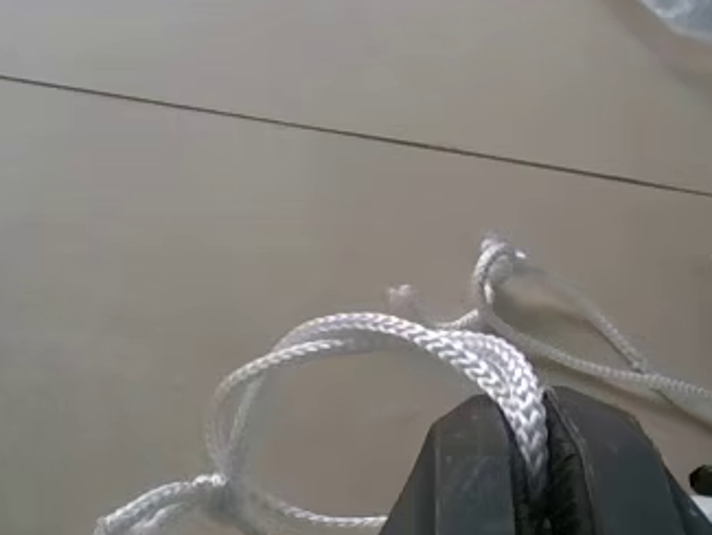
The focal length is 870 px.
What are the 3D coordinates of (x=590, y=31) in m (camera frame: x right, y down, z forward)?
(0.090, -0.090, 0.336)

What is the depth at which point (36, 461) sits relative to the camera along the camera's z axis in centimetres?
13.9

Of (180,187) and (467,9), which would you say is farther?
(467,9)

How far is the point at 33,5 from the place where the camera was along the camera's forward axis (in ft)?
0.736

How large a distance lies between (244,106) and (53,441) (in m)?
0.109

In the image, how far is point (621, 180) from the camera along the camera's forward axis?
0.882ft

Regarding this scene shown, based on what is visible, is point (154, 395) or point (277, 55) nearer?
point (154, 395)

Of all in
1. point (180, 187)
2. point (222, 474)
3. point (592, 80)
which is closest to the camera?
point (222, 474)

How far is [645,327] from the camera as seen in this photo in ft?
0.720

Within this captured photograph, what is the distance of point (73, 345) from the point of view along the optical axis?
0.516ft

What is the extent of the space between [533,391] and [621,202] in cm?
18.3

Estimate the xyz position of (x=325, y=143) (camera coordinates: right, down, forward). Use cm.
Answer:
(-0.7, -3.1, 22.7)

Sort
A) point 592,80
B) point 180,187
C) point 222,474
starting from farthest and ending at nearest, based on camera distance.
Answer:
point 592,80, point 180,187, point 222,474

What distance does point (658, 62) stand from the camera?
0.339 metres

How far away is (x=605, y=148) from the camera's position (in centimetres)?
27.8

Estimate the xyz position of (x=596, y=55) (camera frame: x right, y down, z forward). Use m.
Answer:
(0.090, -0.078, 0.325)

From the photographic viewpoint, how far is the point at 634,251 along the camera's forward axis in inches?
9.52

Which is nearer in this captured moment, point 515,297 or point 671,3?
point 515,297

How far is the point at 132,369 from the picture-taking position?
0.158m

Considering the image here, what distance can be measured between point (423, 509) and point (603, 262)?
17.4 cm

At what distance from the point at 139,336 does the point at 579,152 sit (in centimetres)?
16.0

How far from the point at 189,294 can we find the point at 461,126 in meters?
0.112

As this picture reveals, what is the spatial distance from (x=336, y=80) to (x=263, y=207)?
6.3cm
